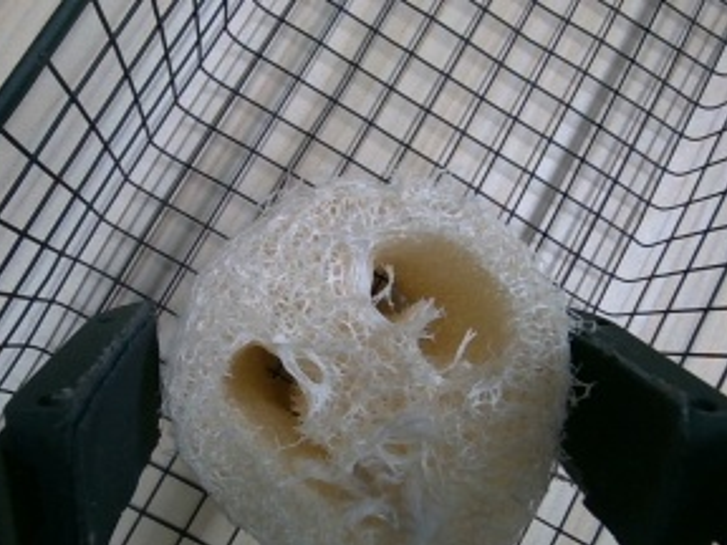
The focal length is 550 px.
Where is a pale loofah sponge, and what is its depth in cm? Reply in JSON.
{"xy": [367, 387], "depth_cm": 7.0}
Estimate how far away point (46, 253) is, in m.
0.15
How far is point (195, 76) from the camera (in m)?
0.16
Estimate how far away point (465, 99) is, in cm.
17.1
